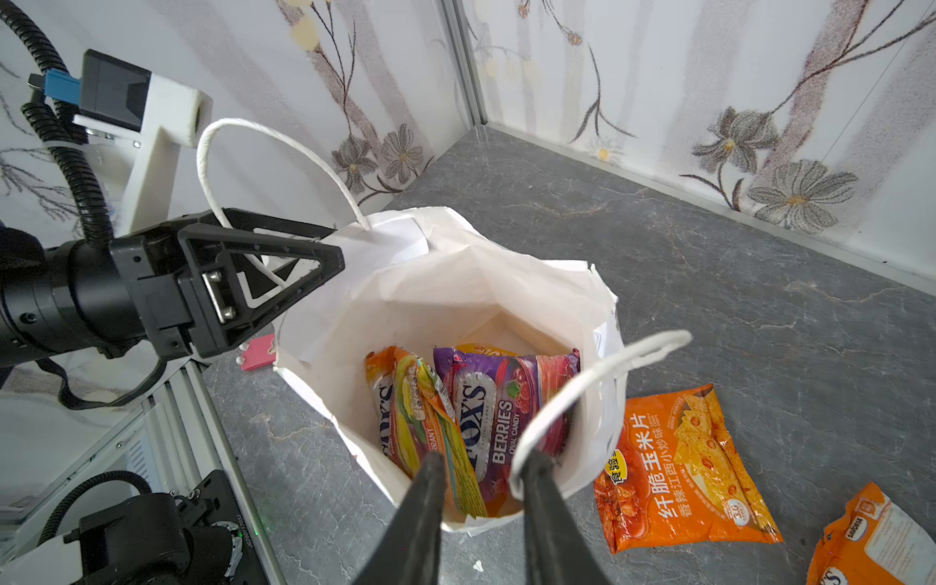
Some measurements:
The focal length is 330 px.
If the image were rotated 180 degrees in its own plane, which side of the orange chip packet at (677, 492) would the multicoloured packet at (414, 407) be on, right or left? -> Right
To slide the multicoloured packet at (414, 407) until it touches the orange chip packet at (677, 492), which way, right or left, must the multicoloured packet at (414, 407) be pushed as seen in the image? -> Right
